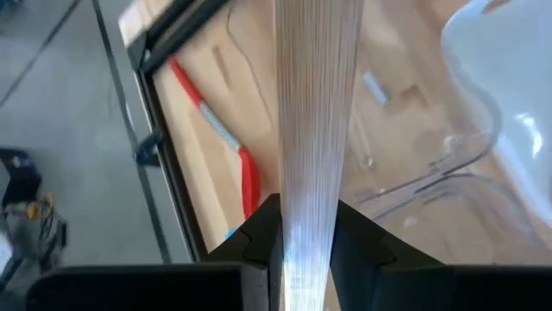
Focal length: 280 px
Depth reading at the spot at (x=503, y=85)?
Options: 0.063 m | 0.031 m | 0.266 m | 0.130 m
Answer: 0.266 m
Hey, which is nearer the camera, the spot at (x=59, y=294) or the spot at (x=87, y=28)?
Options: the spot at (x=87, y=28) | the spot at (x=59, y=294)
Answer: the spot at (x=59, y=294)
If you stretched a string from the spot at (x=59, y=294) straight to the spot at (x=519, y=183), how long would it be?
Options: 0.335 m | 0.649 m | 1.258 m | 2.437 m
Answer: 0.335 m
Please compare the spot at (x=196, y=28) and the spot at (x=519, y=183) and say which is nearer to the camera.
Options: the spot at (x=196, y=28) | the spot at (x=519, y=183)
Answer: the spot at (x=519, y=183)
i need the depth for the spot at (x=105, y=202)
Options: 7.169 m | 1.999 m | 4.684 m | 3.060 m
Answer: 1.999 m
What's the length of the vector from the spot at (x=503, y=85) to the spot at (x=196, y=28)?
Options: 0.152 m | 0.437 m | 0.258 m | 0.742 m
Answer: 0.437 m
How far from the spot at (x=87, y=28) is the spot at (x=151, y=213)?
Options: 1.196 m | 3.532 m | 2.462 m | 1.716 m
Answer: 1.716 m
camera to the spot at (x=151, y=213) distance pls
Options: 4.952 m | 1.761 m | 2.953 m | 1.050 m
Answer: 1.761 m
